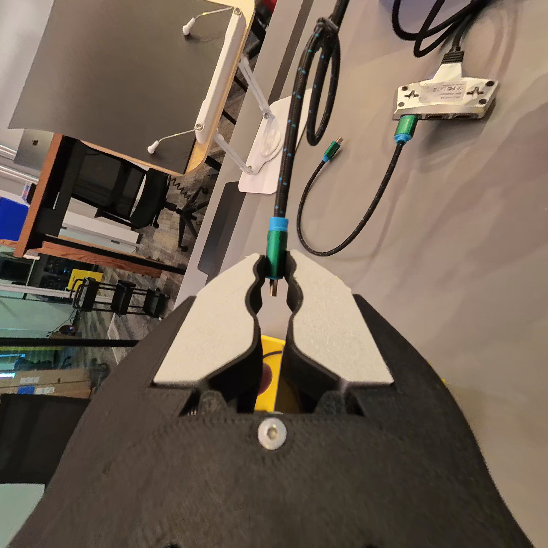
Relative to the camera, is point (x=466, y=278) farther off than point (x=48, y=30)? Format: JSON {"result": false}
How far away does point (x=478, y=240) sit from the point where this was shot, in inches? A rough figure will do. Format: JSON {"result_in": 9}
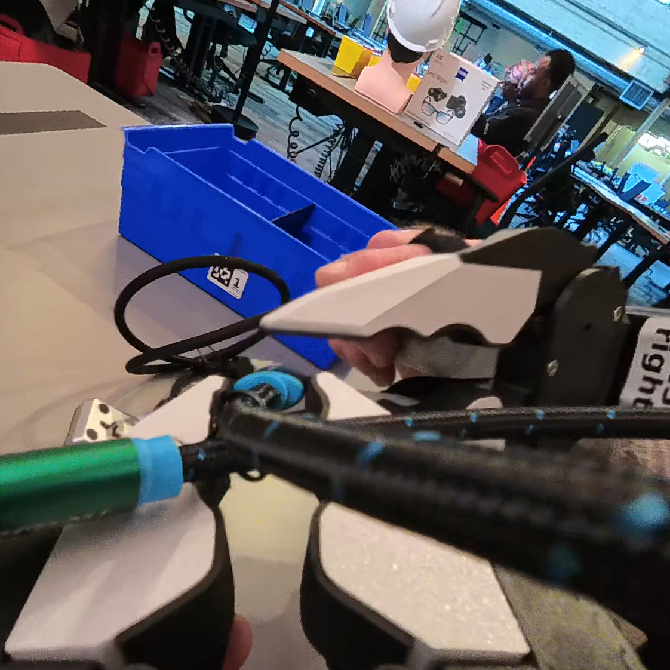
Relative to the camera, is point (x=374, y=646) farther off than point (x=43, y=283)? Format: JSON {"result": false}
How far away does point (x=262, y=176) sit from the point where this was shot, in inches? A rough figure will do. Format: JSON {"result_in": 25}
